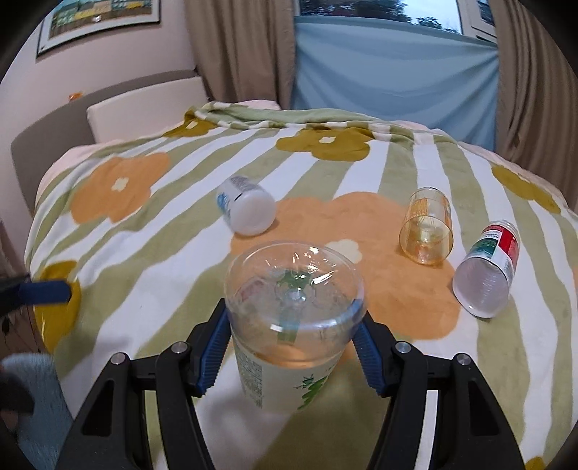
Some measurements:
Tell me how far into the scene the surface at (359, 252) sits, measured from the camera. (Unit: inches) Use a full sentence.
Along the camera's viewing axis, the surface at (359, 252) is 9.4 inches out.

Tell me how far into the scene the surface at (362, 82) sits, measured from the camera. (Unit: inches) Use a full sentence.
Along the camera's viewing axis, the surface at (362, 82) is 30.4 inches out.

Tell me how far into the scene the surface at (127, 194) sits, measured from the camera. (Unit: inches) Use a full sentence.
Along the camera's viewing axis, the surface at (127, 194) is 15.7 inches out.

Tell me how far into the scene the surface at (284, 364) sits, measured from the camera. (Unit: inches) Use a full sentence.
Along the camera's viewing axis, the surface at (284, 364) is 3.5 inches out.

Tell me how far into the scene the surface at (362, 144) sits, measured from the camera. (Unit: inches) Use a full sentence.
Along the camera's viewing axis, the surface at (362, 144) is 18.8 inches out.

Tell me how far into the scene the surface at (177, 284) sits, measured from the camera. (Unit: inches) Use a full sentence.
Along the camera's viewing axis, the surface at (177, 284) is 8.9 inches out.

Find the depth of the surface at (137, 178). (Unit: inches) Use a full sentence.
From the lens, the surface at (137, 178) is about 17.1 inches away.

